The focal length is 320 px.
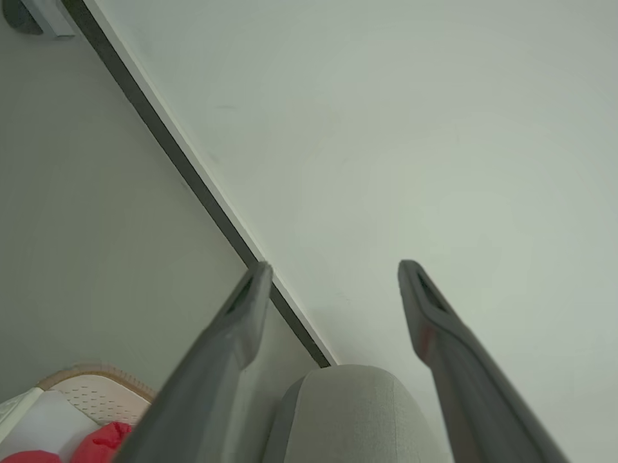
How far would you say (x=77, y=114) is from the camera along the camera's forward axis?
0.594m

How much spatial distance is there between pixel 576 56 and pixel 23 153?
0.936 meters

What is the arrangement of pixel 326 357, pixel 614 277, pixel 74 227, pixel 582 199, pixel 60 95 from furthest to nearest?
pixel 326 357, pixel 614 277, pixel 582 199, pixel 60 95, pixel 74 227

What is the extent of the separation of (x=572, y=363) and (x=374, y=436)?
0.750m

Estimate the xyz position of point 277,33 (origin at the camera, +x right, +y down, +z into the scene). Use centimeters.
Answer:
(-6.0, -37.6, 60.7)

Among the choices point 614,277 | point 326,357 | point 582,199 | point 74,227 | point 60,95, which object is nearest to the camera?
point 74,227

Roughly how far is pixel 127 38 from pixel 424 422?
3.421ft

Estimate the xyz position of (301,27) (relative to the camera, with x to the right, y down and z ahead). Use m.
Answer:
(-0.013, -0.380, 0.594)

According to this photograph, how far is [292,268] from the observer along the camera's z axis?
88.4cm

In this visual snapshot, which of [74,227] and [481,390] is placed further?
[74,227]

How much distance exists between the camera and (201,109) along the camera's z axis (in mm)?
706

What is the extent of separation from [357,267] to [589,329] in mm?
679

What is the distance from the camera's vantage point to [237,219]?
822mm

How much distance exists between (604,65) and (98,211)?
94.3 cm

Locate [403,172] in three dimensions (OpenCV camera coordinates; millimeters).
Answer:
(212, -132, 691)

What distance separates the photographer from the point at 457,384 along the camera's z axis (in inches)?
2.43

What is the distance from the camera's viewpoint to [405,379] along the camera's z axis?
1040mm

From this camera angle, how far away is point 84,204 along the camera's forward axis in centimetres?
54.7

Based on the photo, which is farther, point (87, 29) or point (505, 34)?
point (87, 29)

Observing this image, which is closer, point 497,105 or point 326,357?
point 497,105

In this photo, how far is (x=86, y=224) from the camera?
1.768 ft

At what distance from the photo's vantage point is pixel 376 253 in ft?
2.645

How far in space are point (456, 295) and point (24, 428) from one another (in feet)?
2.850
